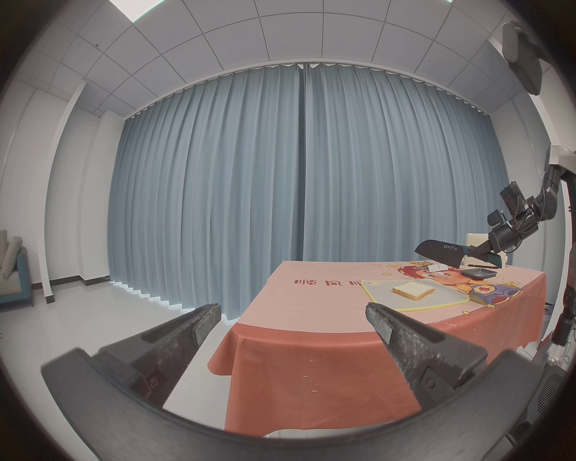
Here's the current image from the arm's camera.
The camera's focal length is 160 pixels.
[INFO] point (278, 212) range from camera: 127.5 centimetres.
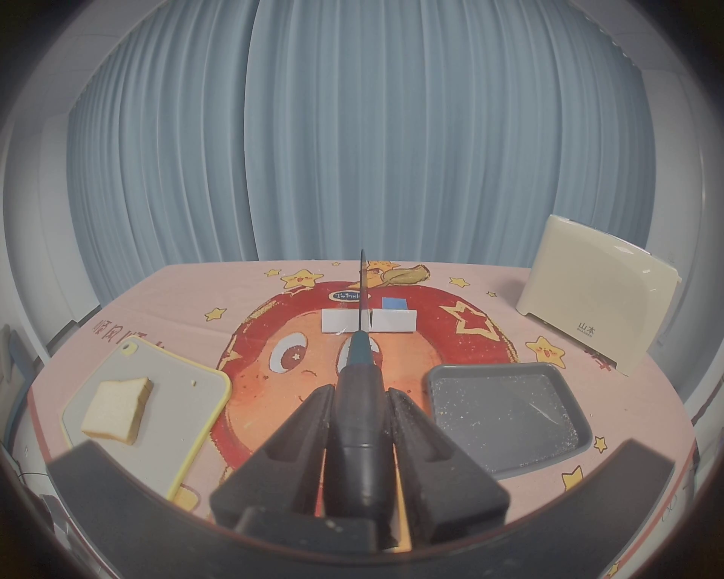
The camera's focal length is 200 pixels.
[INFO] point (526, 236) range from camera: 87.1 centimetres.
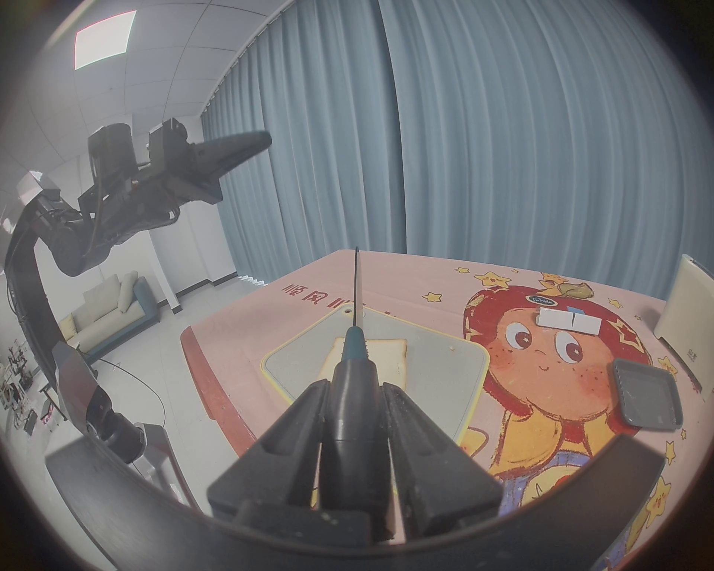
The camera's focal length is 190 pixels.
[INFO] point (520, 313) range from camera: 26.3 centimetres.
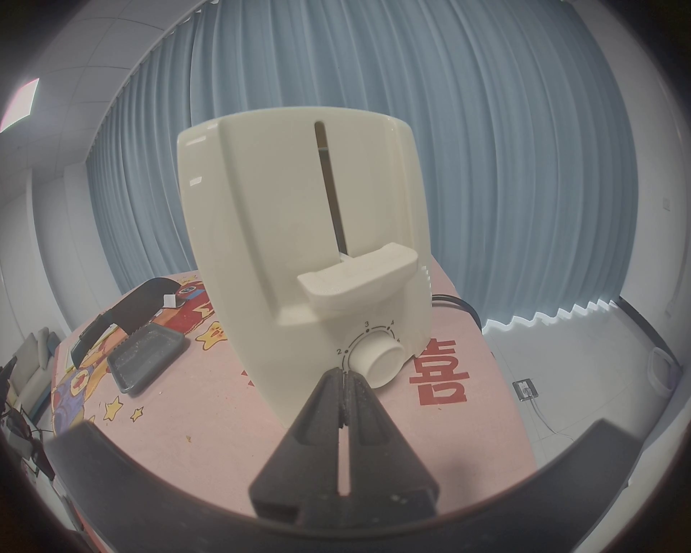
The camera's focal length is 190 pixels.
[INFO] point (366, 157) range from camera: 7.5 centimetres.
